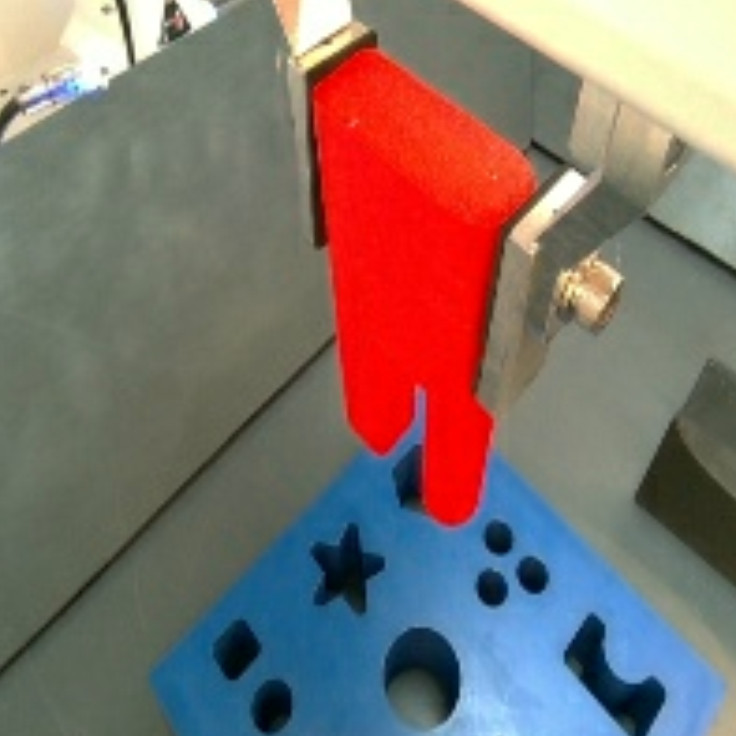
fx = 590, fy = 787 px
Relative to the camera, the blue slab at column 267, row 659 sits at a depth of 32.1 cm.
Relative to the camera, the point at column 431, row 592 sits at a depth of 33.9 cm.
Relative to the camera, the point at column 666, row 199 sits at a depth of 57.1 cm.
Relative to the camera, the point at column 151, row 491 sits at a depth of 41.5 cm.
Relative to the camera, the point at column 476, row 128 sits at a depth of 12.9 cm.
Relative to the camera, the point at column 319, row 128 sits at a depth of 14.2 cm.
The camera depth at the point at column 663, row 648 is 31.9 cm.
